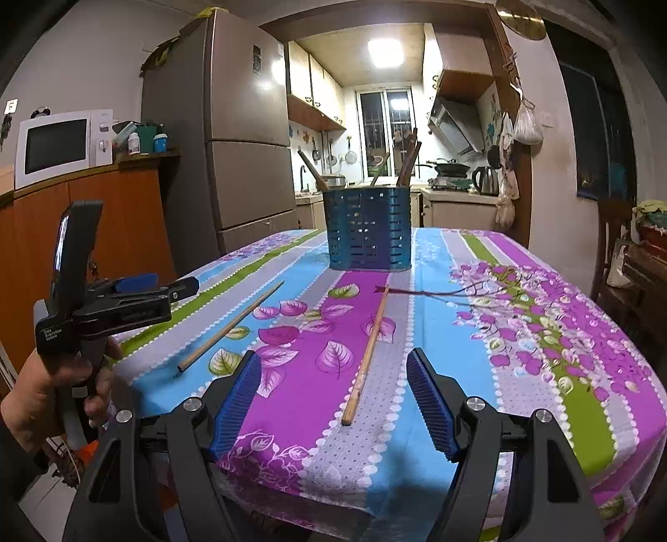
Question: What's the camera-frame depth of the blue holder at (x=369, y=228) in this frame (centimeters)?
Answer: 40.7 centimeters.

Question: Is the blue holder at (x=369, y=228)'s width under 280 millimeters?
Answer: Yep

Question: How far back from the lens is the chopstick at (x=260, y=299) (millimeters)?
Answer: It's 352 millimeters away.

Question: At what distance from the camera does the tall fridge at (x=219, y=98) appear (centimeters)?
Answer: The depth is 71.7 centimeters.

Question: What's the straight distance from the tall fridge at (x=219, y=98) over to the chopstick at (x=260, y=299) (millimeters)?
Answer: About 879 millimeters, straight-line.

